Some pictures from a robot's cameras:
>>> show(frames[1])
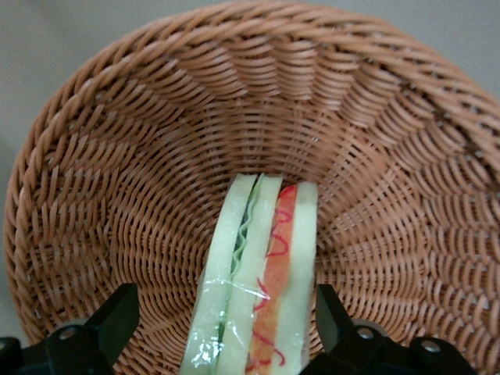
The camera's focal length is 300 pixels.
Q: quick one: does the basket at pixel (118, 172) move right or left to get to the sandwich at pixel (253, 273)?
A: right
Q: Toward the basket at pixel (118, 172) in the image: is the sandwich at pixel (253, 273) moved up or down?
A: up
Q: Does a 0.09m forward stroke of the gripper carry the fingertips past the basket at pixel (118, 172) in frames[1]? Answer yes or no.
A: yes
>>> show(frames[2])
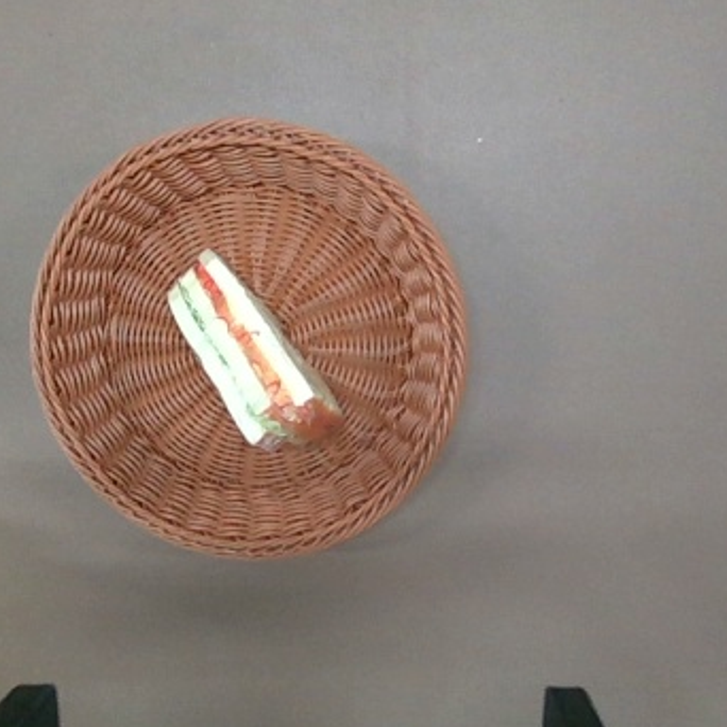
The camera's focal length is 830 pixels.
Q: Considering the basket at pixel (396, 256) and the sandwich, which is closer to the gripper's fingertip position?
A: the sandwich
